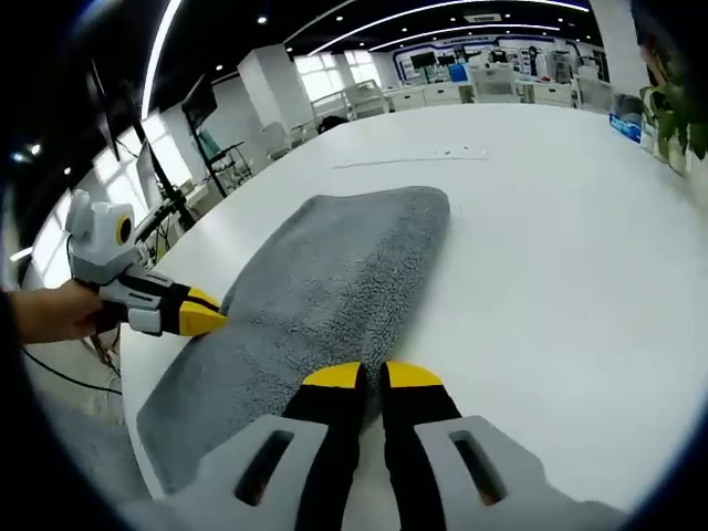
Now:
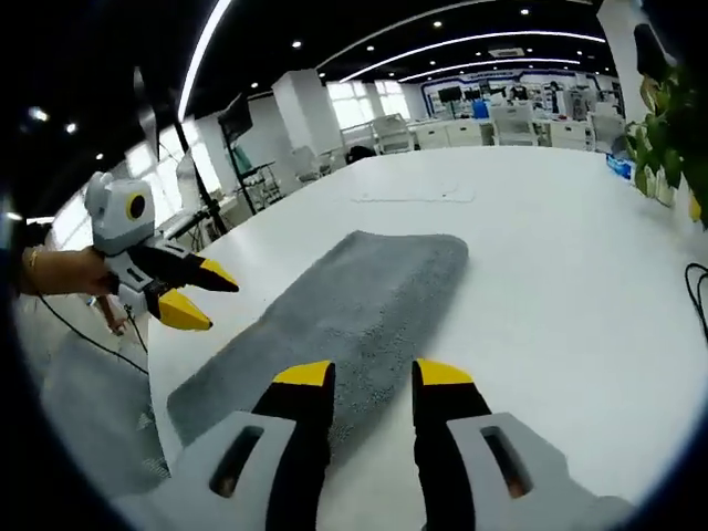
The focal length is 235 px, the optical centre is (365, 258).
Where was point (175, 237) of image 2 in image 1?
[141, 239]
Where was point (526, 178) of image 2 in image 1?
[535, 135]
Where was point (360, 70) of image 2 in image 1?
[328, 41]
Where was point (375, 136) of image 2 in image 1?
[348, 105]
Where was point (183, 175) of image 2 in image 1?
[142, 169]
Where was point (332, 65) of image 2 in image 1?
[299, 39]
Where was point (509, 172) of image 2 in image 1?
[513, 128]
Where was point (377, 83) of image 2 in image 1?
[347, 53]
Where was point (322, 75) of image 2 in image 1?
[289, 50]
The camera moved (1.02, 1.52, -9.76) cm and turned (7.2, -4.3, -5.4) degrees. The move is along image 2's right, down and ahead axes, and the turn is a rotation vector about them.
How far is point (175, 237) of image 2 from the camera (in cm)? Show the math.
In image 1: (141, 239)
Lens distortion: too large to triangulate
Estimated depth ≈ 63.4 cm
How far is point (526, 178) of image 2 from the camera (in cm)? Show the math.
In image 1: (535, 135)
Lens distortion: too large to triangulate
Estimated depth ≈ 40.9 cm
